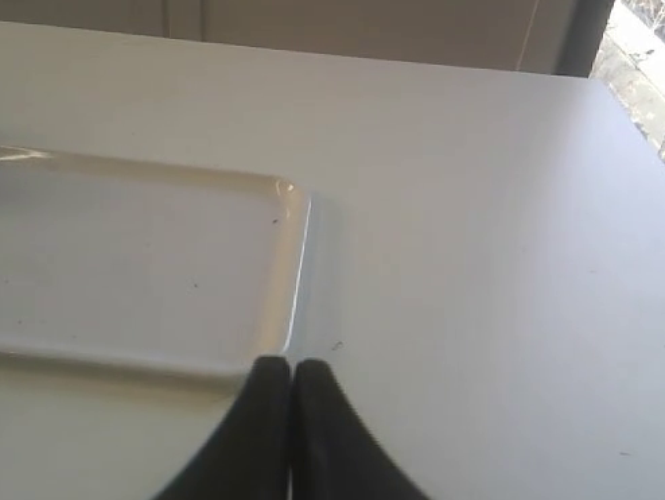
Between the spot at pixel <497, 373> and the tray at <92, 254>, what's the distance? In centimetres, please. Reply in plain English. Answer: As the crow flies, the spot at pixel <497, 373> to the tray at <92, 254> is 25.1 centimetres.
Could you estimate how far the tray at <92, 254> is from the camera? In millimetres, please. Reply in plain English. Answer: The tray at <92, 254> is at a depth of 410 millimetres.
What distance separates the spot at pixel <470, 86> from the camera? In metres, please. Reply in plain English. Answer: The spot at pixel <470, 86> is at a depth of 0.688 metres.
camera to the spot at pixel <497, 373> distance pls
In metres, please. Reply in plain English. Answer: From the viewpoint of this photo, the spot at pixel <497, 373> is 0.361 metres away.
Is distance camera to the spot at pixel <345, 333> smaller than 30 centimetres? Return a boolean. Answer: false
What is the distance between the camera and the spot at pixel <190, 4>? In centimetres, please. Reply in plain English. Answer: The estimated depth of the spot at pixel <190, 4> from the camera is 80.8 centimetres.
